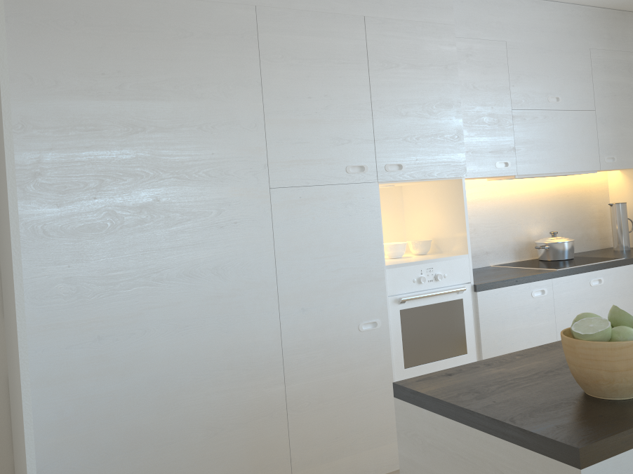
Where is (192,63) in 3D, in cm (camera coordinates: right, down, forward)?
(-54, -76, 268)

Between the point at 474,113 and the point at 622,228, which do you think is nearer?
the point at 474,113

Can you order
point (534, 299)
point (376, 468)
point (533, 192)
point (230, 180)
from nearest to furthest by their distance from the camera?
point (230, 180) → point (376, 468) → point (534, 299) → point (533, 192)

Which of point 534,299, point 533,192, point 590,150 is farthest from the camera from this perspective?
point 533,192

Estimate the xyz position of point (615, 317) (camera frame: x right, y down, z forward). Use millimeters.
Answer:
(716, 192, 1500)

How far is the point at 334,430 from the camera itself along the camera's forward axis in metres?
3.02

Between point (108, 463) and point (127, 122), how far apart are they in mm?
1371

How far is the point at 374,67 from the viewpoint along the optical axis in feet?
10.3

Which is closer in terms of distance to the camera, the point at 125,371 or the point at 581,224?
the point at 125,371

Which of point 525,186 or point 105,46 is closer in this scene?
point 105,46

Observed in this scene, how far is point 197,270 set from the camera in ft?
8.84

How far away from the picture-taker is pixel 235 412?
2.78 m

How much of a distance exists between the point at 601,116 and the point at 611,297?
1.26 m

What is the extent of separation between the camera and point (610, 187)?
16.0 ft

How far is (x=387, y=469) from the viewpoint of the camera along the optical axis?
10.4 ft

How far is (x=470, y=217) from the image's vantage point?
4.21 m

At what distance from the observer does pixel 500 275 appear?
3778 mm

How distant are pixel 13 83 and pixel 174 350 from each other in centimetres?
124

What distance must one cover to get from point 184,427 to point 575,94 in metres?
3.26

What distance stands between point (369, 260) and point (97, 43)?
5.25 ft

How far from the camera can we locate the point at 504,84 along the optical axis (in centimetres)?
384

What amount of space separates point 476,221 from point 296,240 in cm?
178

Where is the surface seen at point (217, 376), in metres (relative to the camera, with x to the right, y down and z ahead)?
(-0.43, 0.60, 2.74)
